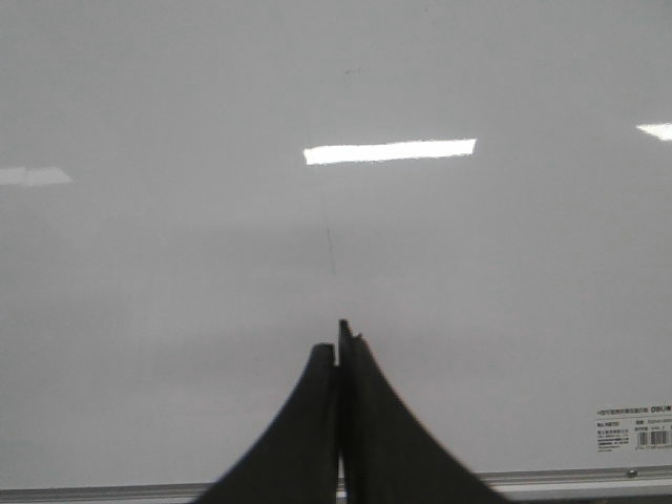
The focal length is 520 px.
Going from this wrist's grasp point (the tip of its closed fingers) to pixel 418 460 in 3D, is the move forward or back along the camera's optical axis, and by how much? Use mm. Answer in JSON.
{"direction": "back", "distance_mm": 47}

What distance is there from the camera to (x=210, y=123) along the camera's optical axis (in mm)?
304

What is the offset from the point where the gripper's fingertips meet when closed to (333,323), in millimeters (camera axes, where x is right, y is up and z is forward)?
(-3, -19, 199)

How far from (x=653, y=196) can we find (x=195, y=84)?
0.894ft

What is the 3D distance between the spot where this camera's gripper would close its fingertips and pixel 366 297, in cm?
19.6

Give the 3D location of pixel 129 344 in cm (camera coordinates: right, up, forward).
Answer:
(-12.6, -6.5, 32.3)

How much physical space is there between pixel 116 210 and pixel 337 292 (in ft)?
0.47

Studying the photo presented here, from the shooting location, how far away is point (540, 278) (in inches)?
12.07

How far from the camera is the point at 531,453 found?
0.32 meters

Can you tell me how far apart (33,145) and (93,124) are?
39 millimetres

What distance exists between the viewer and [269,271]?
313mm

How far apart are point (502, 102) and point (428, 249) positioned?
0.09 meters

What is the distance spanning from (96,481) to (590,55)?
39.6cm

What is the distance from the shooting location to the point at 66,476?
334 millimetres

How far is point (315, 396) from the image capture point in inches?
3.46

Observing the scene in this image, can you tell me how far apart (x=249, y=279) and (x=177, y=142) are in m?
0.09

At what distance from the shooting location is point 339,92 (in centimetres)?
30.1

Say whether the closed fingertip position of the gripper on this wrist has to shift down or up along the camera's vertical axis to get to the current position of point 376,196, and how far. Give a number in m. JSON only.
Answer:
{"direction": "up", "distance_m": 0.057}

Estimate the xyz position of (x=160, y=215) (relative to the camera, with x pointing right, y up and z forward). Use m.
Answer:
(-0.104, 0.014, 0.312)

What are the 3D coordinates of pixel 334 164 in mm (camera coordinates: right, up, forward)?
(1, 44, 304)

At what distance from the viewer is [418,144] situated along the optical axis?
302mm

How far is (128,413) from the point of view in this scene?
0.33 metres
